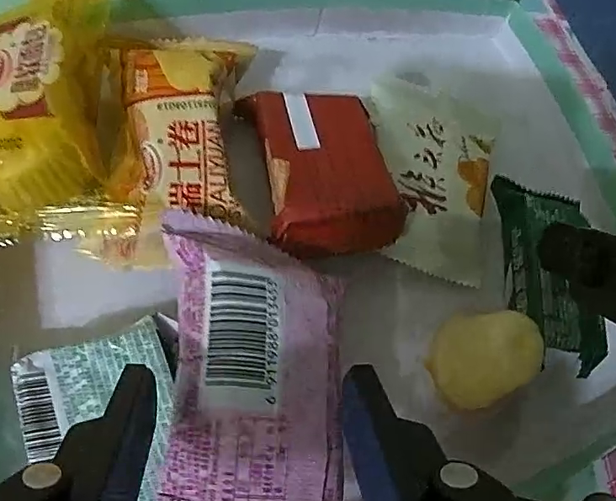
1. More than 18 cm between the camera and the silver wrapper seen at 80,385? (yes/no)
No
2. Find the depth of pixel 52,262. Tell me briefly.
Somewhere near 17.5 cm.
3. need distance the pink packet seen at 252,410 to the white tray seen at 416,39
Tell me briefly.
Estimated: 22.4 cm.
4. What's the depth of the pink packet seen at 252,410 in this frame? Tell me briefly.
Approximately 12.1 cm.
